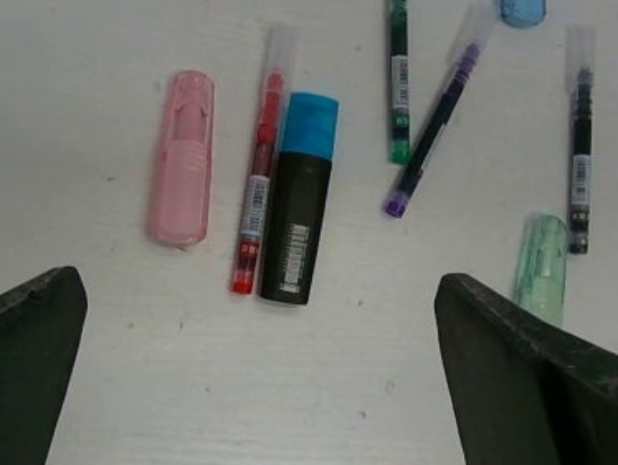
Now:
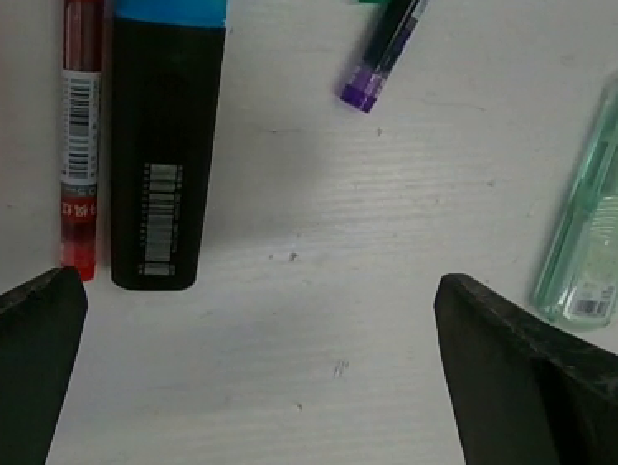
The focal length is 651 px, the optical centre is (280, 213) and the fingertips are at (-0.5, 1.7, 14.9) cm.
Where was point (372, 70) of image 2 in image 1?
[402, 194]
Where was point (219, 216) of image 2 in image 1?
[319, 270]
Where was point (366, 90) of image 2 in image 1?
[400, 202]
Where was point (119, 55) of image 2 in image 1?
[283, 167]
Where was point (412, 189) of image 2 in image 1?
[425, 268]
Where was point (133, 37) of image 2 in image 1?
[288, 159]
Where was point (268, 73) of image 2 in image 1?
[347, 195]
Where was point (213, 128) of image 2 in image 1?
[323, 212]
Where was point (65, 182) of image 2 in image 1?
[245, 233]
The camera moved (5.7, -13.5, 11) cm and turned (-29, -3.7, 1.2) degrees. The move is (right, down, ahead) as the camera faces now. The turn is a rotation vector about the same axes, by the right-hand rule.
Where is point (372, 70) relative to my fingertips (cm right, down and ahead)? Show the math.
In image 1: (402, 194)
Lens distortion: small
Corrected for the turn = (402, 194) rotated by (29, 3.7, -1.2) degrees = (467, -181)
Disparity in y = -181 - 70 = -251 px
Pixels from centre = -181 - 213 = -394 px
Depth = (focal length * move down - pixels from centre * move ahead) / disparity = (651 * (-13.5) - (-394) * 11) / (-251) = (-8788.5 - (-4334)) / (-251) = -4454.5 / (-251) = 17.7 cm
Right of the camera = (x - centre x) * depth / focal length = (372 - 280) * 17.7 / 651 = 2.5 cm
Down from the camera = (y - centre y) * depth / focal length = (70 - 213) * 17.7 / 651 = -3.9 cm
From the fingertips = (right, down, depth) - fingertips = (2.5, -3.9, 17.7) - (-0.5, 1.7, 14.9) = (3.0, -5.6, 2.8) cm
Is that point where the fingertips would close? no
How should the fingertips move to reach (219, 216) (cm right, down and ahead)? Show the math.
In image 1: (319, 270)
Lens distortion: small
Corrected for the turn = (319, 270) rotated by (29, 3.7, -1.2) degrees = (365, -79)
Disparity in y = -79 - 216 = -295 px
Pixels from centre = -79 - 213 = -292 px
Depth = (focal length * move down - pixels from centre * move ahead) / disparity = (651 * (-13.5) - (-292) * 11) / (-295) = (-8788.5 - (-3212)) / (-295) = -5576.5 / (-295) = 18.9 cm
Right of the camera = (x - centre x) * depth / focal length = (219 - 280) * 18.9 / 651 = -1.8 cm
Down from the camera = (y - centre y) * depth / focal length = (216 - 213) * 18.9 / 651 = 0.1 cm
From the fingertips = (right, down, depth) - fingertips = (-1.8, 0.1, 18.9) - (-0.5, 1.7, 14.9) = (-1.3, -1.6, 4.0) cm
Is that point where the fingertips would close? no
